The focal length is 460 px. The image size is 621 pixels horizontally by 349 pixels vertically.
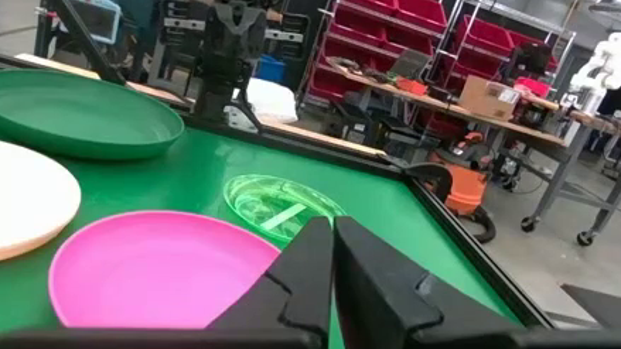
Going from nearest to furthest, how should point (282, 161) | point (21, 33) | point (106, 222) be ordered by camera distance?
point (106, 222) → point (282, 161) → point (21, 33)

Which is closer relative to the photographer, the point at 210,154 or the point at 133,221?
the point at 133,221

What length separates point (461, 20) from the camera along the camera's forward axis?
4.231 metres

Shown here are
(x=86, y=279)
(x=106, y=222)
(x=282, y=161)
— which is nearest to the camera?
(x=86, y=279)

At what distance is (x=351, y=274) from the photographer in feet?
0.284

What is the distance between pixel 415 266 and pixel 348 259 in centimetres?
1.3

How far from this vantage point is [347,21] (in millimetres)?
3830

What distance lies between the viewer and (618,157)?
17.895ft

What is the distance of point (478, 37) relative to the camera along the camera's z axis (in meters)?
4.165

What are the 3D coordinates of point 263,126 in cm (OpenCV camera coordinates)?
(-8.3, -8.4, 79.7)

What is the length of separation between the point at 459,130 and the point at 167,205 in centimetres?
354.2

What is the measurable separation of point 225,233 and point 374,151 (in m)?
0.521

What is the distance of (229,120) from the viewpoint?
2.508ft

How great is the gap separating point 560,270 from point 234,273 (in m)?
3.229

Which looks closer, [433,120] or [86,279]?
[86,279]

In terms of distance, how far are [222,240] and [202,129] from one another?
1.173ft

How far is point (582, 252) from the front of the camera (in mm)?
3563

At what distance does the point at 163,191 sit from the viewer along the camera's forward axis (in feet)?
1.659

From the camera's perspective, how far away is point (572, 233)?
3.946 m

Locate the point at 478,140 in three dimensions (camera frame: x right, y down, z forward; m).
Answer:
(1.241, -0.254, 3.466)

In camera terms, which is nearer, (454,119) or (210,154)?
(210,154)

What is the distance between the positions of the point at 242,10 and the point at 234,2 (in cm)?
1.7

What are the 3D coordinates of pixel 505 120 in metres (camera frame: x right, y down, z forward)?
(1.383, -0.385, 3.326)
